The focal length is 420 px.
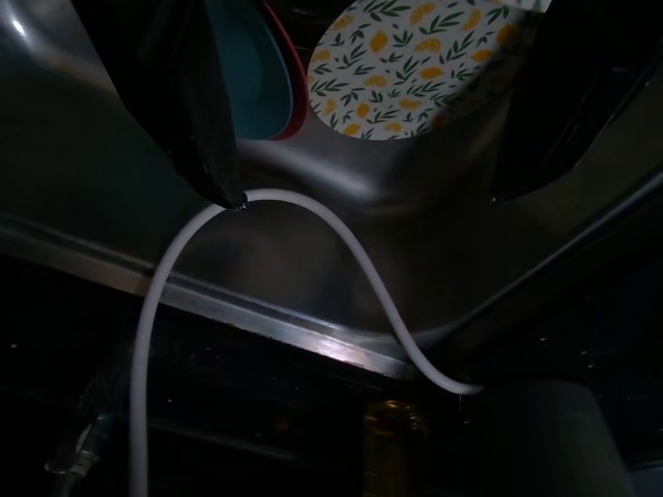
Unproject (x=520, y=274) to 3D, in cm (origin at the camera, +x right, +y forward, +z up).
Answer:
(12.8, 28.5, -2.1)

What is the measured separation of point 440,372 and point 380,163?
189 millimetres

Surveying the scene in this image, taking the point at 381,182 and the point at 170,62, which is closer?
the point at 170,62

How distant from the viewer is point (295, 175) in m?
0.39

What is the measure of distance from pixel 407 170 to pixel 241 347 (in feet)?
0.71

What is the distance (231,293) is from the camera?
0.990 feet

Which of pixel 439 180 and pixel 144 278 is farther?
pixel 439 180

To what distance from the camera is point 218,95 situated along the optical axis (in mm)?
86

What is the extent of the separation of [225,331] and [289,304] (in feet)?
0.16

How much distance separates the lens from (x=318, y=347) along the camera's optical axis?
30.6cm

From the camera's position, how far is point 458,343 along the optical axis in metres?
0.33

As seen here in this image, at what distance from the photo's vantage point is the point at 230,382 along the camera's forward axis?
310 mm

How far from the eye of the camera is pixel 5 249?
0.25 metres

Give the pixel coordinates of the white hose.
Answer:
[320,213]

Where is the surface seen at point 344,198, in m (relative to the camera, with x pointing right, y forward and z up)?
(0.012, 0.403, 0.044)

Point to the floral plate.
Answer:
(413, 72)

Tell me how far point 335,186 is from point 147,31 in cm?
34.0

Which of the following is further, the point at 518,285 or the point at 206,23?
the point at 518,285

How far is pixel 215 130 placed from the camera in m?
0.09
